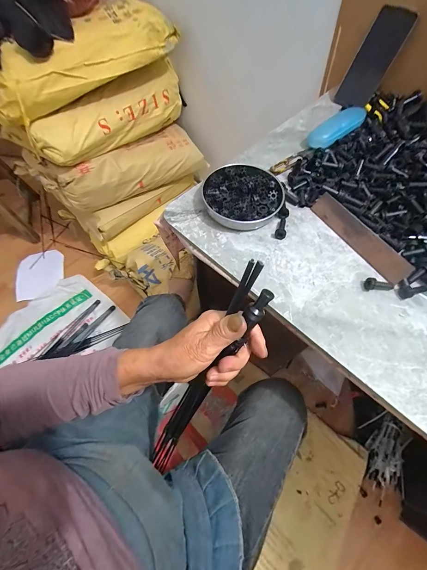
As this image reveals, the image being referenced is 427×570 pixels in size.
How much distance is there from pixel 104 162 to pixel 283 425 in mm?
1046

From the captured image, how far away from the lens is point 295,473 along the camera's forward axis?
0.93 meters

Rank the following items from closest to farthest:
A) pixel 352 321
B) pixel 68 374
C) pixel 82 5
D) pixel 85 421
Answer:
pixel 68 374 → pixel 352 321 → pixel 85 421 → pixel 82 5

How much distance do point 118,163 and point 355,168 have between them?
2.828ft

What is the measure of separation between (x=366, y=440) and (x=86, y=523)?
1044 mm

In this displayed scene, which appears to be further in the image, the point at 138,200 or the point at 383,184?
the point at 138,200

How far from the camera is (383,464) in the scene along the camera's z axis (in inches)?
34.11

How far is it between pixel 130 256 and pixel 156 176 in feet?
1.21

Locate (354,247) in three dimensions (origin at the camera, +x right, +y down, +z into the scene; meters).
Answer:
(0.228, -0.060, 0.418)

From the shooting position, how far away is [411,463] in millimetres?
826

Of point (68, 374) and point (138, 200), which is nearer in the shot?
point (68, 374)

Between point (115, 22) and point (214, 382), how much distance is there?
113.6 cm

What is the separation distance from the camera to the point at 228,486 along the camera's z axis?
40.3 centimetres

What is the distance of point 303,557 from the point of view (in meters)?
0.83

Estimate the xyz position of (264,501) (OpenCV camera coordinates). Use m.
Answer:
(0.081, 0.343, 0.408)

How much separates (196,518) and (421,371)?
1.240 feet

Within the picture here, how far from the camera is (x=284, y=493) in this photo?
2.954 ft

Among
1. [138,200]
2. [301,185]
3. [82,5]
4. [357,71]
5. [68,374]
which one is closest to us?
[68,374]

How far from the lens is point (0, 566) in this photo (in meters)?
0.16

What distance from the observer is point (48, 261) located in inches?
57.59

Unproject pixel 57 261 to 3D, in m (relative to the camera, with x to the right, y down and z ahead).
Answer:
(-0.886, -0.133, 1.461)

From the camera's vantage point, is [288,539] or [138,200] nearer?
[288,539]

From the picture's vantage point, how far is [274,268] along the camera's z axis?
405 mm
